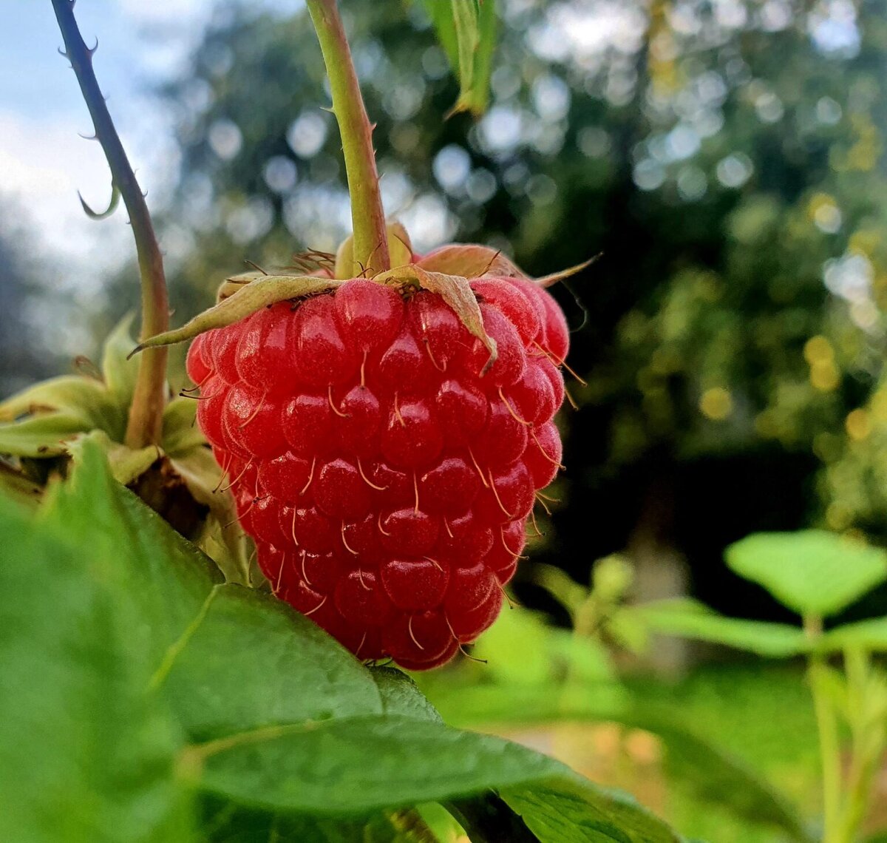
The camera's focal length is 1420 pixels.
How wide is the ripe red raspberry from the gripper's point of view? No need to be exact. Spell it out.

Two centimetres

